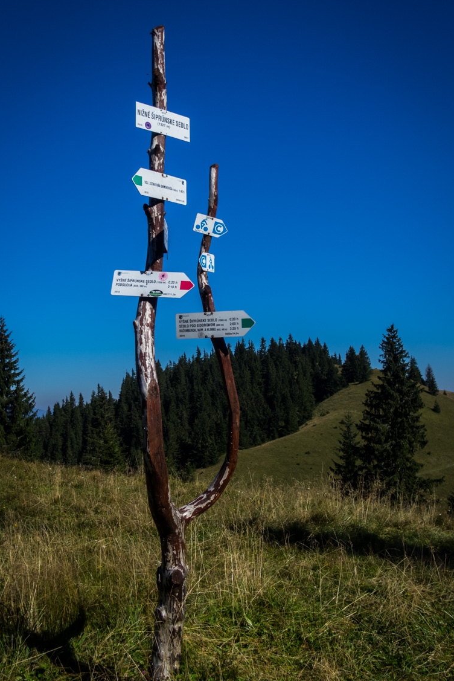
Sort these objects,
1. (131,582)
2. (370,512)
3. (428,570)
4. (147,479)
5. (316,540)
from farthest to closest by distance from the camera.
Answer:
(370,512), (316,540), (428,570), (131,582), (147,479)

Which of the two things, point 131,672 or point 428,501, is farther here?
point 428,501

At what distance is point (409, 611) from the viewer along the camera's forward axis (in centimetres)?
381

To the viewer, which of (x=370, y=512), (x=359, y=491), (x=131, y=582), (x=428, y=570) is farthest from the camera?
(x=359, y=491)

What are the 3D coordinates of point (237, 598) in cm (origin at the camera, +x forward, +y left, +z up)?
(389, -10, -240)

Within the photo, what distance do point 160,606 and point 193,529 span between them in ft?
9.50

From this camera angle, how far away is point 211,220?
162 inches

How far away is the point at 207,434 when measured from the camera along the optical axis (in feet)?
261

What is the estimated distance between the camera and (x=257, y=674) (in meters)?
3.02

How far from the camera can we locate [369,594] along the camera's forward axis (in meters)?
4.11

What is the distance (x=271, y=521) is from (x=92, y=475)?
5.83 m

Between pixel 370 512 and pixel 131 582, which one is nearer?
pixel 131 582

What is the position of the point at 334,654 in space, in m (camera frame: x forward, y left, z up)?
(3.26, -0.84, -2.44)

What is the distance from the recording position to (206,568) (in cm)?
447

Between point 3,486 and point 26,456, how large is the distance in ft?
19.5

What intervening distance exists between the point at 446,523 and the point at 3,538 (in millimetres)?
6697

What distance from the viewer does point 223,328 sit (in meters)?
3.62

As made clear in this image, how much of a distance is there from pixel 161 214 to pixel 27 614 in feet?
11.4

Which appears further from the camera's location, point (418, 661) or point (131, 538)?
point (131, 538)

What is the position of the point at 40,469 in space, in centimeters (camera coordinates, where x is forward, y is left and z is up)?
(1052, 468, -324)

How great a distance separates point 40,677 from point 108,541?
2272 millimetres

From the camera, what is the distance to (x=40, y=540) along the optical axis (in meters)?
4.69

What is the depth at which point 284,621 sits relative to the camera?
11.9 ft
